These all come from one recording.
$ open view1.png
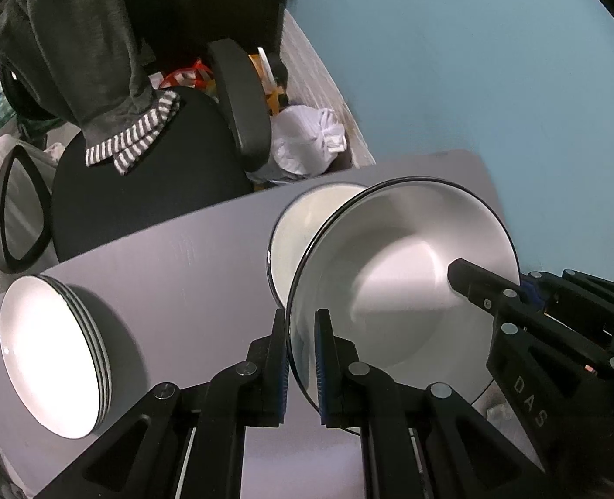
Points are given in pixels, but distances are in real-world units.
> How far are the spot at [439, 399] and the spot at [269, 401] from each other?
50 millimetres.
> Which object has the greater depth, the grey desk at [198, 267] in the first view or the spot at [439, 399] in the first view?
The grey desk at [198, 267] in the first view.
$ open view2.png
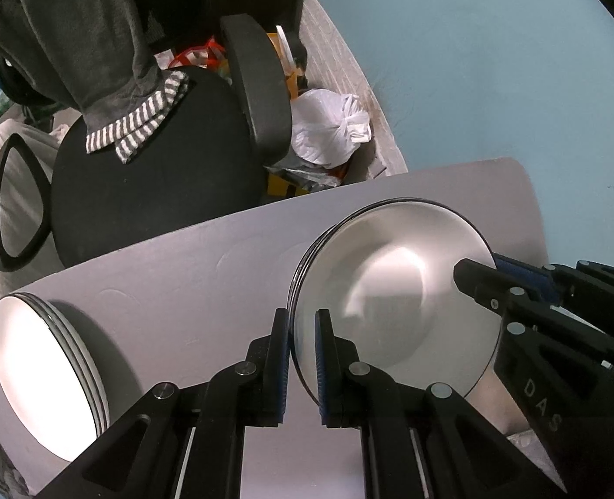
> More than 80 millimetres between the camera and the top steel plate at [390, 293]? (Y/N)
Y.
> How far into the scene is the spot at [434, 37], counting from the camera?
282 millimetres.
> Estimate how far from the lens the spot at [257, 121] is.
271 millimetres.
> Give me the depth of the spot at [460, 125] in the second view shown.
333 millimetres.
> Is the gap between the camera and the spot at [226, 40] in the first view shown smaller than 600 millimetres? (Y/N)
Y.
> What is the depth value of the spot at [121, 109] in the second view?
385 millimetres.
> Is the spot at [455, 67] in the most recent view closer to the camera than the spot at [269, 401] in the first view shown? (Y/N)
N.
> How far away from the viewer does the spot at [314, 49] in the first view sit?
615 millimetres.
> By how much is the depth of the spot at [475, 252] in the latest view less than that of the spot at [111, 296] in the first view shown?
89 millimetres.
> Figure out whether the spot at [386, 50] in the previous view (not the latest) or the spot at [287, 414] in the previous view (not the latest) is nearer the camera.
The spot at [287, 414] in the previous view (not the latest).
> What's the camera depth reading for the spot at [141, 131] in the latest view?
397 millimetres.
